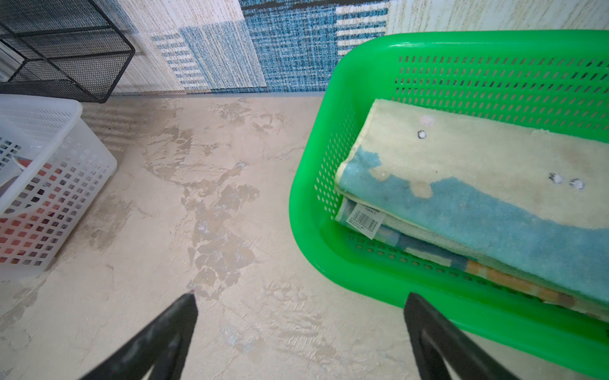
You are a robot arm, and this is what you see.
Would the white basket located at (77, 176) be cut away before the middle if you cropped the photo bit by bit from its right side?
No.
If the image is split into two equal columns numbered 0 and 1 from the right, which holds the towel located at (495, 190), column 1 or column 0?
Column 0.
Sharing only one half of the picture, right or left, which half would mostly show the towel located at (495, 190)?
Right.
